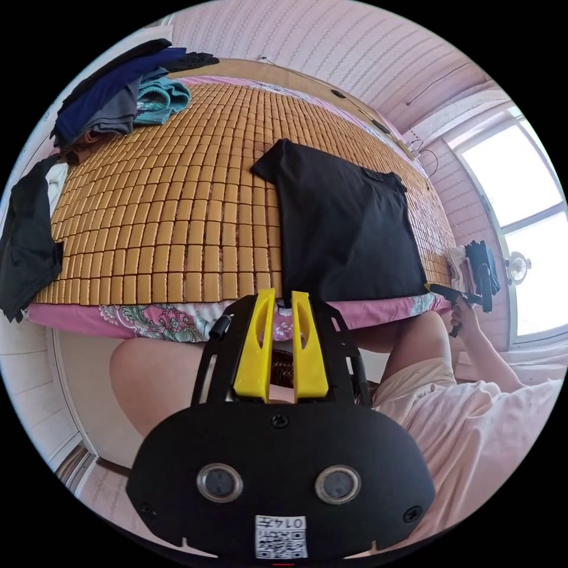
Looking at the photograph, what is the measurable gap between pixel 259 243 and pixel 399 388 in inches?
15.03

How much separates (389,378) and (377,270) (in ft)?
0.817

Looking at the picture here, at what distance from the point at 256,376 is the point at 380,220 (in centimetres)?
42.9

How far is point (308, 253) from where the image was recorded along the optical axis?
0.255 metres

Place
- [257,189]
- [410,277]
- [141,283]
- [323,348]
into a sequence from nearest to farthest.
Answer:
[323,348], [141,283], [257,189], [410,277]

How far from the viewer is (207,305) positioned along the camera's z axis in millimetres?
195

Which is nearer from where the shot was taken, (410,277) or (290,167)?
(290,167)

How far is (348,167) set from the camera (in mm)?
353

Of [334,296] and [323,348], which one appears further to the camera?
[334,296]

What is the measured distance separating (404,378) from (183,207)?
0.513 metres

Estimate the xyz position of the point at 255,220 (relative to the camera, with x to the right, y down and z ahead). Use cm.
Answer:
(-4.6, -10.2, 23.6)

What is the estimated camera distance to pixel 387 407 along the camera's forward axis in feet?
0.739

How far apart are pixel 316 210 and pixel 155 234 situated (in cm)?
26.0

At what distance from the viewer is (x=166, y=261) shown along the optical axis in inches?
7.00

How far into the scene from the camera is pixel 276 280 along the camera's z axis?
0.758 ft

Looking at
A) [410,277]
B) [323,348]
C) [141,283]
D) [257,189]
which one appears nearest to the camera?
[323,348]

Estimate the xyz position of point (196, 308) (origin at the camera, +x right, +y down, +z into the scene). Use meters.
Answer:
(-0.113, 0.025, 0.190)

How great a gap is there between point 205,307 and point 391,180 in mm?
644

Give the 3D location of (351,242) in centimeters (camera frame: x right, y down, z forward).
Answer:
(12.3, -8.7, 29.6)

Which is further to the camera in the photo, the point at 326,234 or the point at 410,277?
the point at 410,277

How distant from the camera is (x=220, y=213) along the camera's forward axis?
0.711ft

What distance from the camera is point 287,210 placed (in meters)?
0.253

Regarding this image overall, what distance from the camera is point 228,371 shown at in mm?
65
